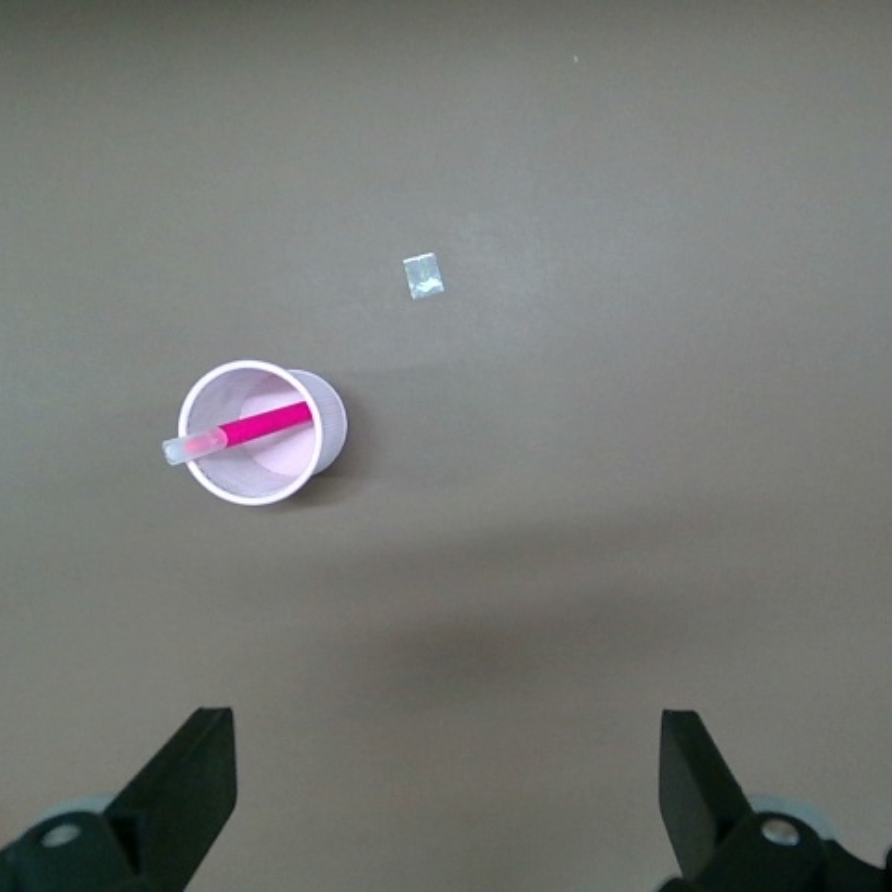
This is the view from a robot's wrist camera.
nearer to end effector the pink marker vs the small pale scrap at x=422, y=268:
the pink marker
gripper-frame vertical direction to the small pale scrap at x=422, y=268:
up
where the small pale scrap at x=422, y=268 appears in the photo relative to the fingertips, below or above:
above
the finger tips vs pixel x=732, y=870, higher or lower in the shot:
higher
